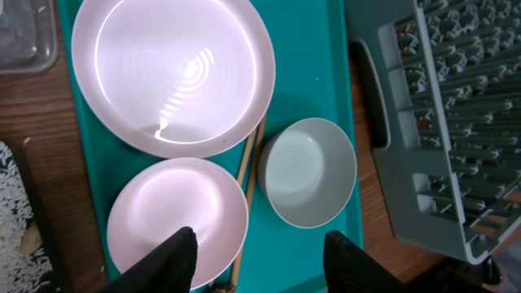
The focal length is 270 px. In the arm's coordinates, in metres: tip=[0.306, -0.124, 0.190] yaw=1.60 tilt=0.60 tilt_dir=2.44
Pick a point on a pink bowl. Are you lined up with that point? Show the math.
Pink bowl: at (176, 216)
Spot straight below the gripper: (182, 176)
Gap right in the image ~ -0.004 m
Gap up in the image ~ -0.041 m
Image right, in the arm's axes = (cos(yaw), sin(yaw)) = (cos(1.60), sin(1.60)) = (-0.029, 1.000)
Image up, in the arm's axes = (-sin(yaw), cos(yaw)) = (-1.000, -0.029)
Move = gap right * image right + gap up * image up = -0.004 * (-0.029, 1.000) + (-0.041) * (-1.000, -0.029) = (0.041, -0.003) m
Target = tip + move = (0.306, -0.124) + (0.041, -0.003) = (0.347, -0.127) m
Distance to move = sqrt(0.041**2 + (-0.003)**2) = 0.041 m
Lined up (within 0.02 m)? 0.041 >= 0.02, so no
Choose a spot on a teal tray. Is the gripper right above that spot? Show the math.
Teal tray: at (309, 73)
Spot straight below the gripper: (182, 176)
Gap right in the image ~ 0.156 m
Gap up in the image ~ 0.122 m
Image right, in the arm's axes = (cos(yaw), sin(yaw)) = (cos(1.60), sin(1.60)) = (-0.029, 1.000)
Image up, in the arm's axes = (-sin(yaw), cos(yaw)) = (-1.000, -0.029)
Move = gap right * image right + gap up * image up = 0.156 * (-0.029, 1.000) + 0.122 * (-1.000, -0.029) = (-0.127, 0.152) m
Target = tip + move = (0.306, -0.124) + (-0.127, 0.152) = (0.179, 0.028) m
Distance to move = sqrt((-0.127)**2 + 0.152**2) = 0.198 m
Lined up (within 0.02 m)? 0.198 >= 0.02, so no
